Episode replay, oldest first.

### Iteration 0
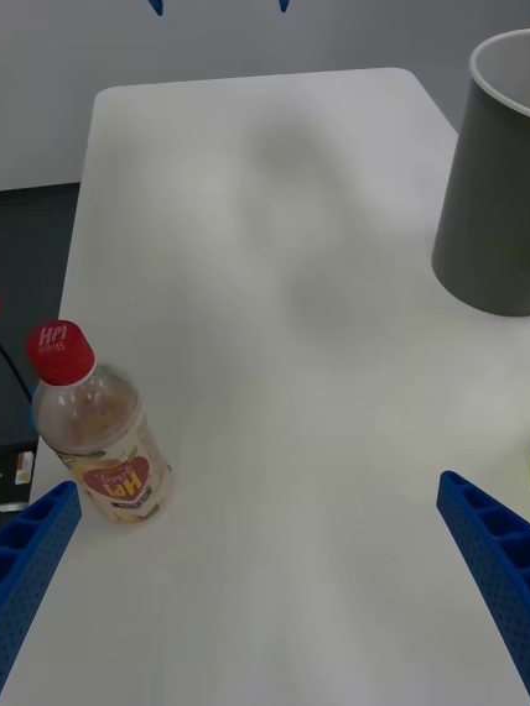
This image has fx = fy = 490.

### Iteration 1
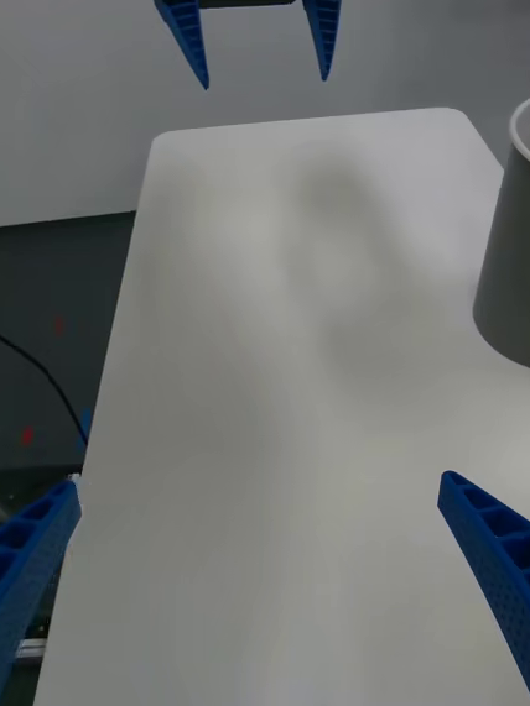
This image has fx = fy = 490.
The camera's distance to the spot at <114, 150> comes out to 72.8 in.
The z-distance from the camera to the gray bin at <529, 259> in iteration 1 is 17.6 in.
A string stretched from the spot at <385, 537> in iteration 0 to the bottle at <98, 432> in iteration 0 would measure 10.0 in.
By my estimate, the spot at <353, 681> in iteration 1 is 14.4 in from the camera.
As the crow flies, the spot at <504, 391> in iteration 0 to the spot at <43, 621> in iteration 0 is 18.0 in.
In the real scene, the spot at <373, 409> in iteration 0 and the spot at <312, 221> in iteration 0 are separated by 11.6 in, point to point.
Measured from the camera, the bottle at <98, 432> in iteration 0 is 11.4 in away.
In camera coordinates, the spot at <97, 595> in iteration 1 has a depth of 16.2 in.
